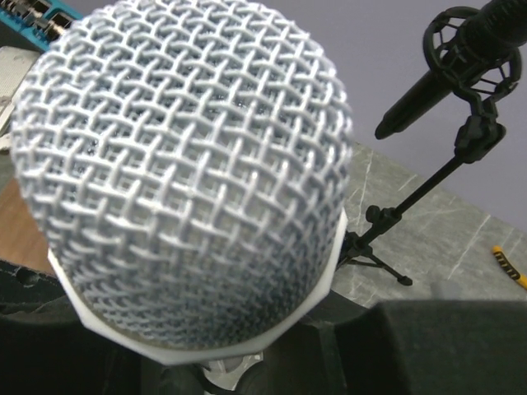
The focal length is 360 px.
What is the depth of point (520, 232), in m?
0.648
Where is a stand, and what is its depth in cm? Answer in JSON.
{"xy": [482, 132], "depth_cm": 29.8}
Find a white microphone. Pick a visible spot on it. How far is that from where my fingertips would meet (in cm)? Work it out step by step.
Where the fingertips would meet: pixel (214, 240), depth: about 14.9 cm
White microphone: pixel (181, 125), depth: about 6.1 cm
Ahead = object depth - fingertip depth = 6.1 - 14.9 = -8.8 cm
Right of the fingertips: about -0.2 cm
Down from the fingertips: about -3.1 cm
Total distance = sqrt(ahead^2 + right^2 + down^2) = sqrt((-8.8)^2 + (-0.2)^2 + (-3.1)^2) = 9.3 cm
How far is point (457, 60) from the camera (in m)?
0.312
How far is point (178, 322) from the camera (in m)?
0.065
